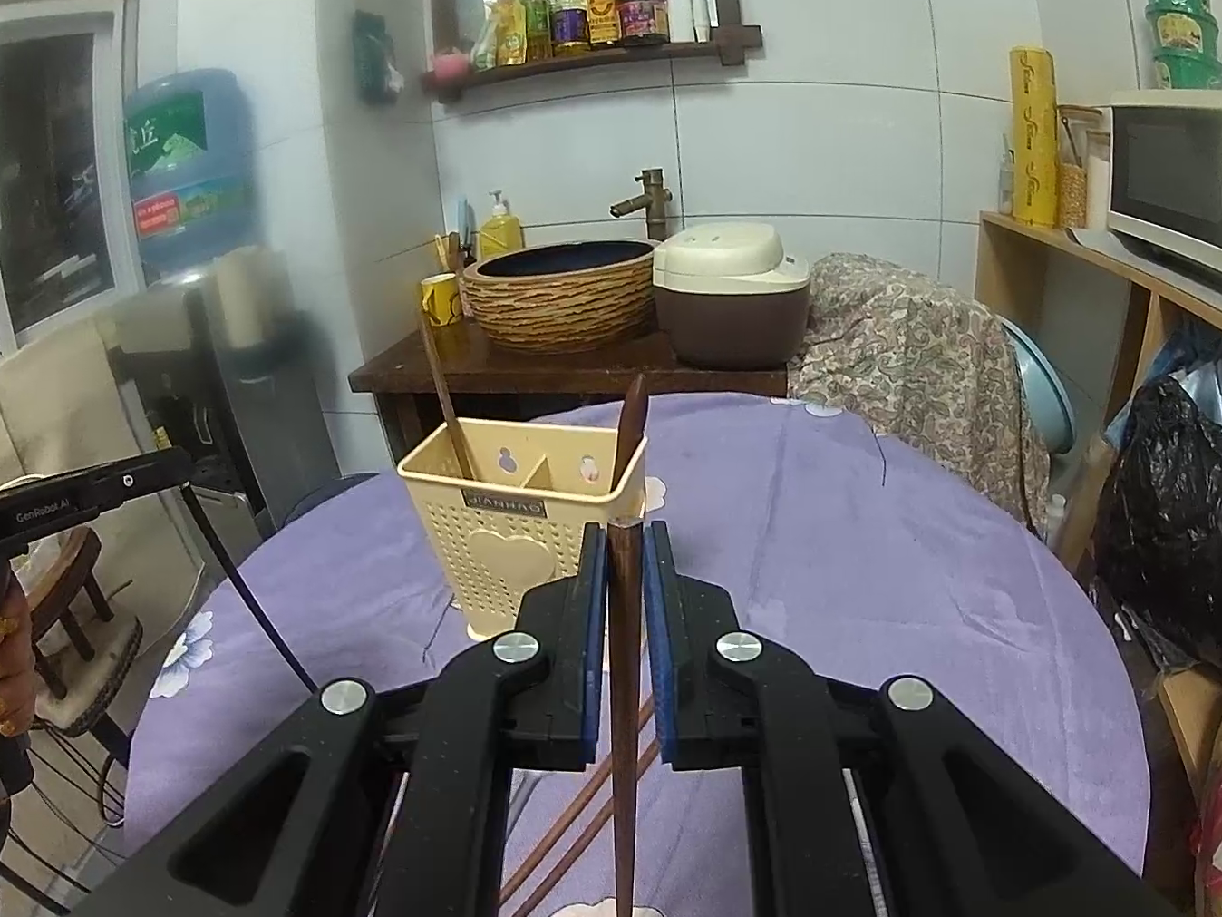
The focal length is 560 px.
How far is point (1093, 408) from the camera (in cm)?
83.5
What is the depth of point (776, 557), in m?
0.434
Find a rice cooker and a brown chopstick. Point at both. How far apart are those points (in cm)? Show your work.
Rice cooker: pixel (730, 293), depth ≈ 74.2 cm
Brown chopstick: pixel (558, 870), depth ≈ 21.4 cm
Difference across the image ≈ 43.0 cm
Depth difference = 74.2 - 21.4 = 52.8 cm
Total distance = √(difference across the image² + depth difference²) = √(43.0² + 52.8²) = 68.1 cm
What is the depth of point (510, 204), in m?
1.258
